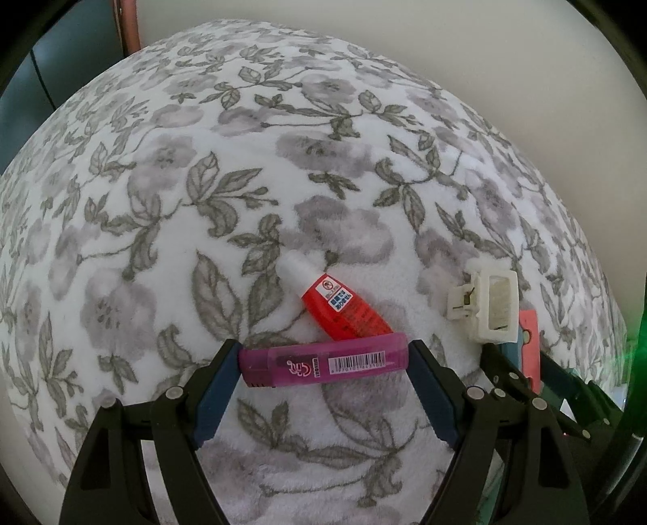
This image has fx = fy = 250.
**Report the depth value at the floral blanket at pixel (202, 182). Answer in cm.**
16 centimetres

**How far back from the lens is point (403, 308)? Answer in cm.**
15 centimetres

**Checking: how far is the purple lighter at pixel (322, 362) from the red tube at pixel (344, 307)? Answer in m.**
0.03 metres

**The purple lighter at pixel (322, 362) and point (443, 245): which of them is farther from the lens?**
point (443, 245)

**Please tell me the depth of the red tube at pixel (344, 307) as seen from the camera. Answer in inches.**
5 inches

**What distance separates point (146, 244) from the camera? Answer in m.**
0.14 metres

